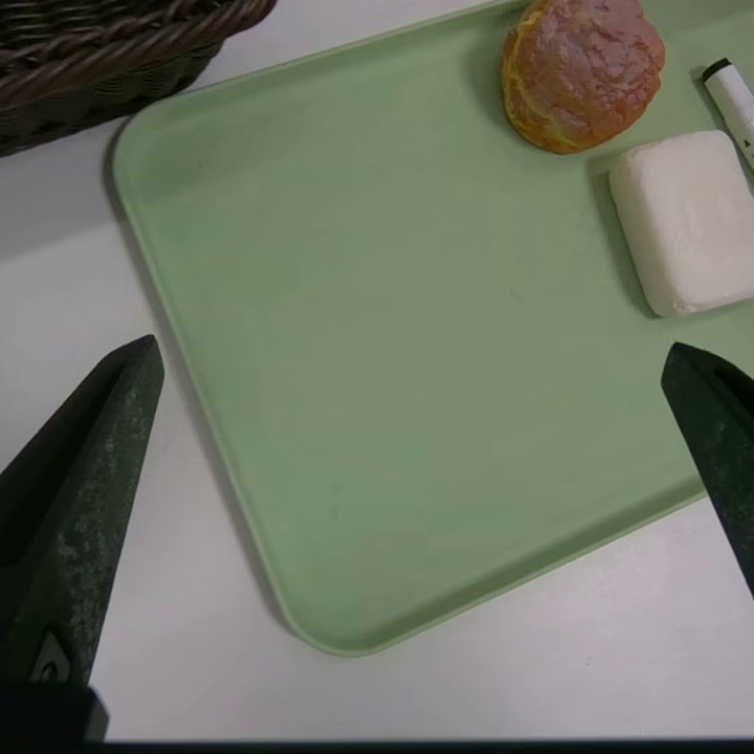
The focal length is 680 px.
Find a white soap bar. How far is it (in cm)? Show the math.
Position in the image: (701, 249)
Edges: (666, 141), (719, 306)
Size in pixels = √((719 - 666)² + (306 - 141)²) = 173 px
Actual size ≈ 8.4 cm
Depth = focal length · actual size / size in pixels = 680 · 8.4 / 173 = 33.0 cm
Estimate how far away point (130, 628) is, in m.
0.291
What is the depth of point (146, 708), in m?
0.287
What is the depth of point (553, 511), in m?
0.319
